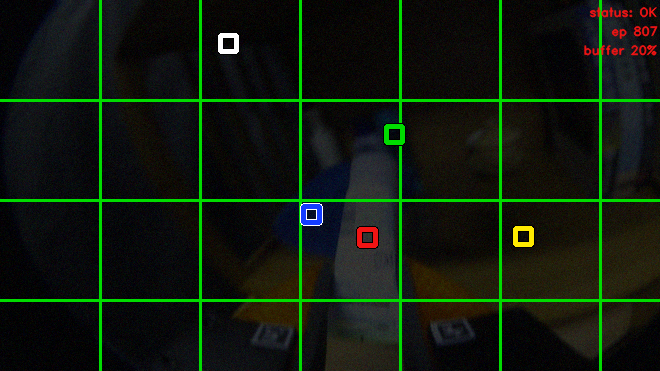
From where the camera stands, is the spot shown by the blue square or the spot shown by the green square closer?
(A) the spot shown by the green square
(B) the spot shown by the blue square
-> B
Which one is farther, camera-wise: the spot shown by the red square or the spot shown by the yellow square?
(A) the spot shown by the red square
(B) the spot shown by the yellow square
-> B
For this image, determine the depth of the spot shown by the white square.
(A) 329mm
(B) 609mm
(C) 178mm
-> A
